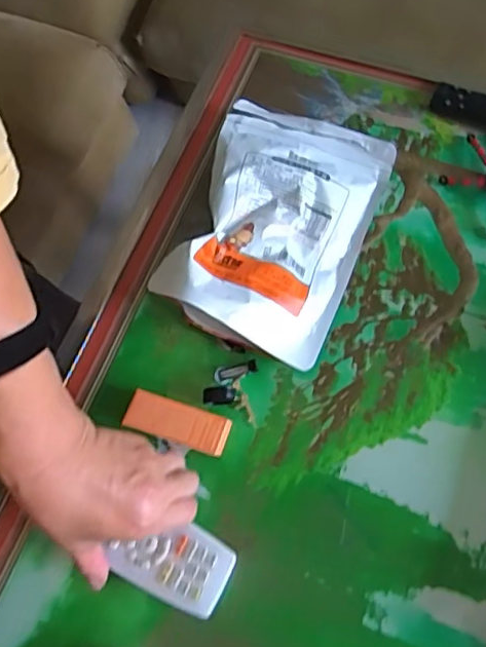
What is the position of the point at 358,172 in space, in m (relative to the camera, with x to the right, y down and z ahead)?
(0.117, -0.155, 0.554)

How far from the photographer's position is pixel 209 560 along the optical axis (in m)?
0.47

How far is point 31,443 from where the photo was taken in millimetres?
397

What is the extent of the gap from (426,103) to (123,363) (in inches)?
16.08

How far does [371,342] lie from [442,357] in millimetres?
65

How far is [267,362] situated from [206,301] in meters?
0.09

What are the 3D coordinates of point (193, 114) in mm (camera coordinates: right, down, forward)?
(-55, -239, 631)

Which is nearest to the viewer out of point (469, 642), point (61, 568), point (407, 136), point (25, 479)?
point (25, 479)

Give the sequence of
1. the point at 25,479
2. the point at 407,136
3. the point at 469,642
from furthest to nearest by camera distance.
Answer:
the point at 407,136 > the point at 469,642 > the point at 25,479

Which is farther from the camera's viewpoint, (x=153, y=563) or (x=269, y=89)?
(x=269, y=89)

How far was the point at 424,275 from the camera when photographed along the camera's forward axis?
1.737 ft

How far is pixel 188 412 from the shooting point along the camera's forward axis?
19.84 inches

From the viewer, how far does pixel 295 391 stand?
52.1 centimetres

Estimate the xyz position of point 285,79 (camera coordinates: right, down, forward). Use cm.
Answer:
(4.7, -27.9, 61.4)

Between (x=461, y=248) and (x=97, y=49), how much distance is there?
0.88 meters

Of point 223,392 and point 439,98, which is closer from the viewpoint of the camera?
point 223,392

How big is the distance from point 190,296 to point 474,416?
0.867 ft

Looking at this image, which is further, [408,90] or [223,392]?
[408,90]

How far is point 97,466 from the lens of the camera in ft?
1.39

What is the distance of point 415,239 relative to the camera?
1.767 feet

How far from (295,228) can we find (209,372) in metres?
0.15

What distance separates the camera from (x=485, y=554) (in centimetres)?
46.5

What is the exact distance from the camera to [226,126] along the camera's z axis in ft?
1.81
